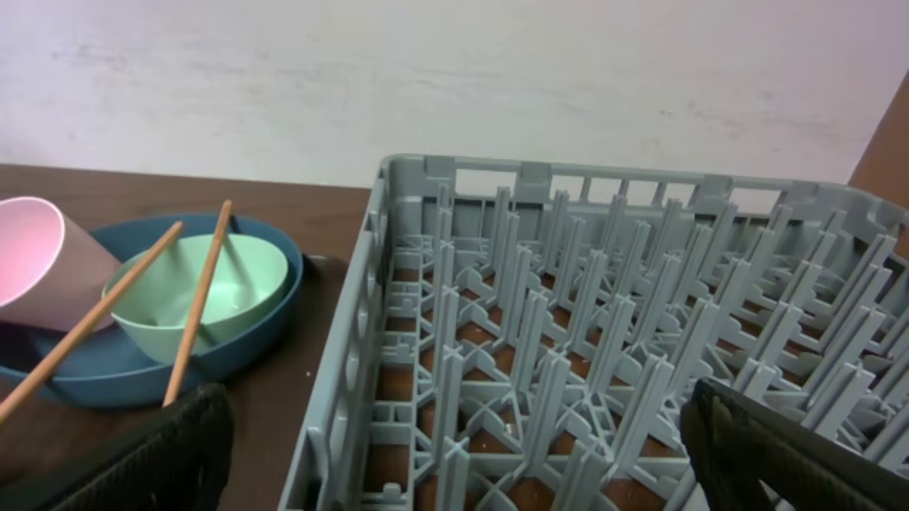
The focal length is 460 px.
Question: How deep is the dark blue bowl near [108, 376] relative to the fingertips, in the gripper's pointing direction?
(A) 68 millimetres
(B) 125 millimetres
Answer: (B) 125 millimetres

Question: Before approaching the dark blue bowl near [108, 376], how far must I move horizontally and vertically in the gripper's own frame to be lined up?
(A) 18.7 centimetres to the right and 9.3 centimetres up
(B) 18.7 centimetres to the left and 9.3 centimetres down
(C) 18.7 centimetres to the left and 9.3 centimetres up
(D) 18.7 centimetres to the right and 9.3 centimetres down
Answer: (B) 18.7 centimetres to the left and 9.3 centimetres down

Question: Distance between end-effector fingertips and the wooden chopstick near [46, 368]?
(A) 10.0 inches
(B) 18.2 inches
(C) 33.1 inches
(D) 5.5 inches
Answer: (A) 10.0 inches

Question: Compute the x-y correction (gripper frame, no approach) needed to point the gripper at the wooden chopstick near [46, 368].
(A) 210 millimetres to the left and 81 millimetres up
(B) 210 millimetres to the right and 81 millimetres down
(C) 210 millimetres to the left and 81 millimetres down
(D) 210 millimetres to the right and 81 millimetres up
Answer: (C) 210 millimetres to the left and 81 millimetres down

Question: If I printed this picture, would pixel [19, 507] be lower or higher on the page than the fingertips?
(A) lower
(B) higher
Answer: (A) lower

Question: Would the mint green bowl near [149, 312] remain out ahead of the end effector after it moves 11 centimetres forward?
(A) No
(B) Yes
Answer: (B) Yes

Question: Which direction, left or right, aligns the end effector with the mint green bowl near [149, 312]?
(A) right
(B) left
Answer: (B) left

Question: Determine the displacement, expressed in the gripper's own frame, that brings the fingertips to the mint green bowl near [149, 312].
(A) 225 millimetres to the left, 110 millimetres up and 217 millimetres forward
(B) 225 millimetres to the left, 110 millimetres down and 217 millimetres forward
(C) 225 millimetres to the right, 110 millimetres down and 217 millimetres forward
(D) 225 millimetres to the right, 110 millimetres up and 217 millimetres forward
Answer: (B) 225 millimetres to the left, 110 millimetres down and 217 millimetres forward

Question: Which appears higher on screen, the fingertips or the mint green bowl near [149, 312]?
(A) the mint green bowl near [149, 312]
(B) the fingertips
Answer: (A) the mint green bowl near [149, 312]

